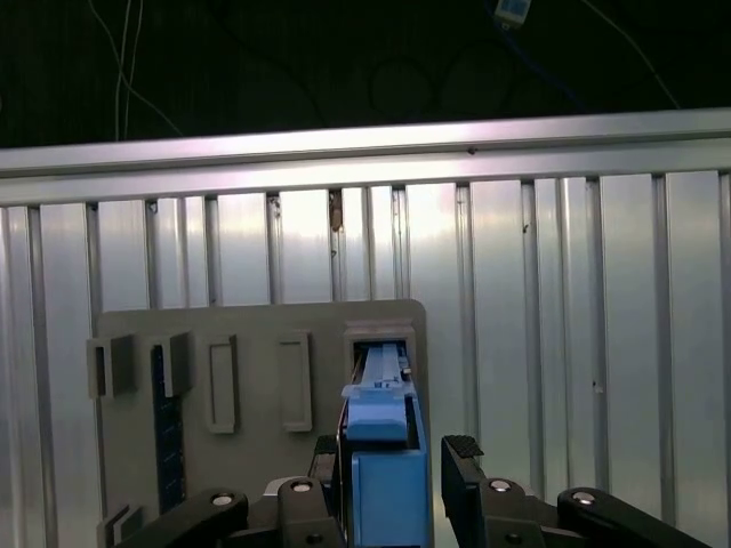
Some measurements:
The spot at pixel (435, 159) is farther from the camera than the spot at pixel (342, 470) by 5.8 inches.
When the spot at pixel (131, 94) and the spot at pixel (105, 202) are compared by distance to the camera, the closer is the spot at pixel (105, 202).
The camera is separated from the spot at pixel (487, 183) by 11.1 inches.
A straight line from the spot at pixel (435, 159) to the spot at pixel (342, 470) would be 8.1 inches long.
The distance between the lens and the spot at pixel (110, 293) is 11.5 inches.
